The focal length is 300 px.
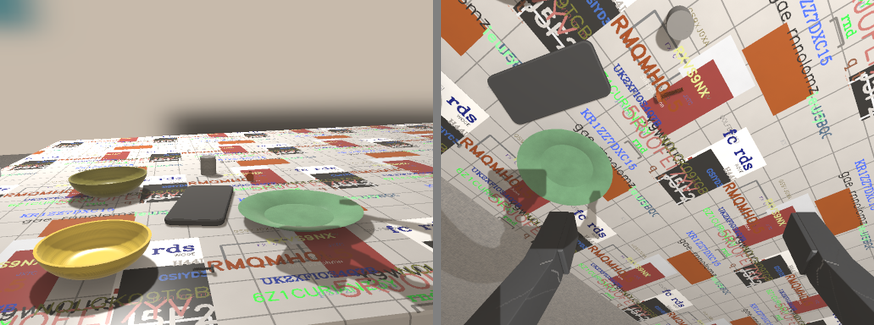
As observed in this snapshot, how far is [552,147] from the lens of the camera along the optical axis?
0.462 meters

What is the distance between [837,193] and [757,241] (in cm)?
16.9

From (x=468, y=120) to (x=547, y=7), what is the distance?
0.210 metres

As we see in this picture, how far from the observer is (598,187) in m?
0.498

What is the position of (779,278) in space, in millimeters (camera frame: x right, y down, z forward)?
(267, 255, 660)

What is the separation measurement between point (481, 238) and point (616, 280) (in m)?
1.203

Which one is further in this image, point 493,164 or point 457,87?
point 493,164

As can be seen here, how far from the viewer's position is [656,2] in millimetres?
352

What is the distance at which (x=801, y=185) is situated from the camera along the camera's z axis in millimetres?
508

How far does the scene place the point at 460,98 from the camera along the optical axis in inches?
16.52

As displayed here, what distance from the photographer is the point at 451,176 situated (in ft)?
1.642

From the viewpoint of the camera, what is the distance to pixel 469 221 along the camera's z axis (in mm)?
1460

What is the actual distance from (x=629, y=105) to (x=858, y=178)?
1.286ft

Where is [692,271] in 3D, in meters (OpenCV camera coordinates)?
(0.076, 0.240, 0.650)

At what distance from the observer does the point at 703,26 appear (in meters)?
0.367

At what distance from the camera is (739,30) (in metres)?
0.369

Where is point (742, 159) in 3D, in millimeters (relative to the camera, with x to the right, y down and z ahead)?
(135, -4, 478)

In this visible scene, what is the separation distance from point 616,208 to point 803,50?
1.238ft

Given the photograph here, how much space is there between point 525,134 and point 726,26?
322 millimetres
